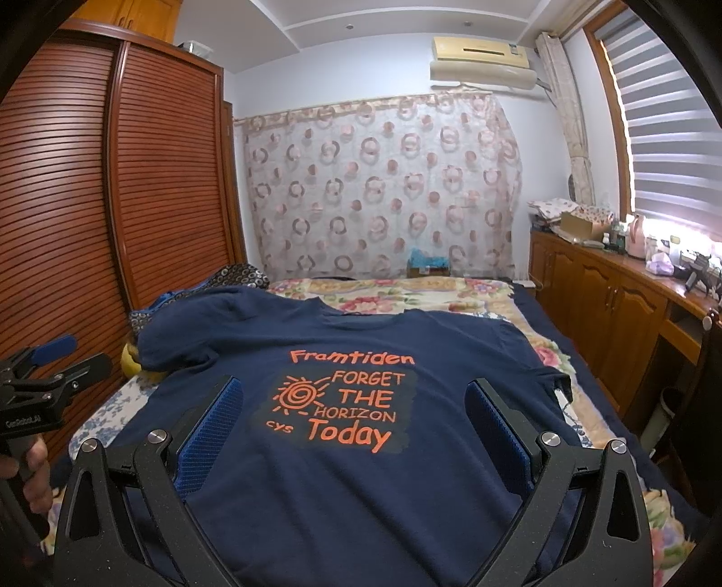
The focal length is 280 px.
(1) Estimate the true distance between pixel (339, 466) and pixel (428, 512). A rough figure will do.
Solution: About 0.1 metres.
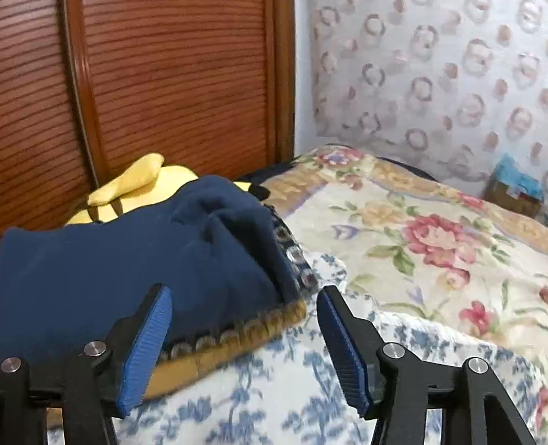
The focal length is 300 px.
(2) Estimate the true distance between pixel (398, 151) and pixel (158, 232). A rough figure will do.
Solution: About 1.9 metres.
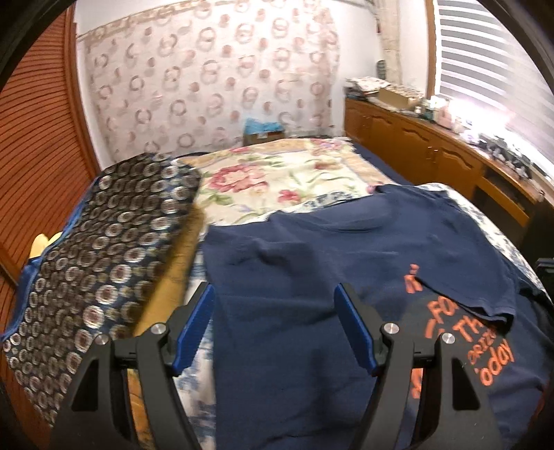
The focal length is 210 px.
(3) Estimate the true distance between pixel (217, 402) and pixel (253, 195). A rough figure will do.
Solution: About 0.8 metres.
